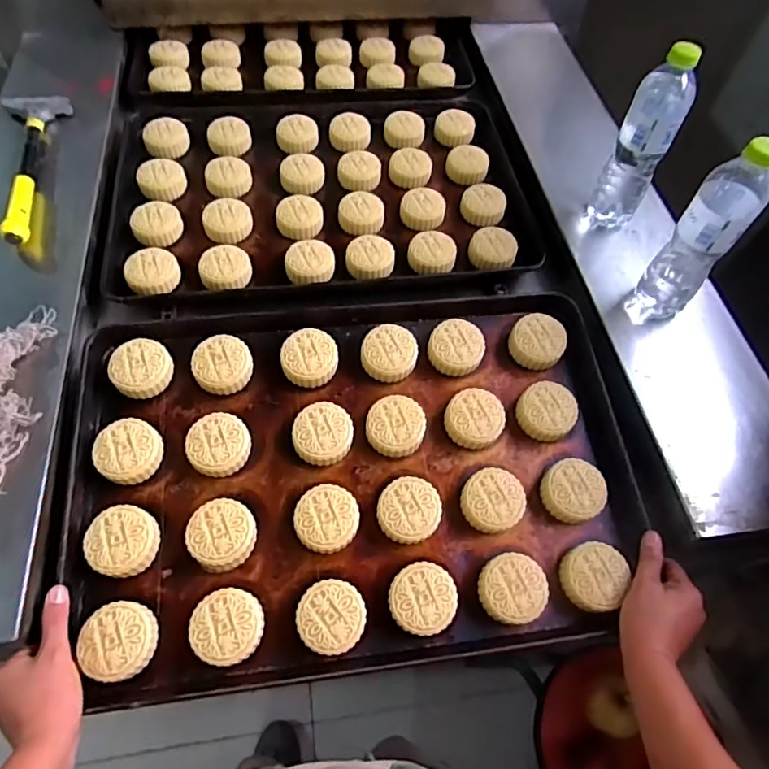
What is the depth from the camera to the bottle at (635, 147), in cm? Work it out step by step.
Opposite edges: (693, 43), (594, 229)
Actual size parallel to the image plane: about 26.7 cm
Size in pixels = sqrt((693 - 594)^2 + (229 - 43)^2) = 211 px
Focal length: about 540 px
Depth = focal length * actual size / size in pixels = 540 * 26.7 / 211 = 68.3 cm
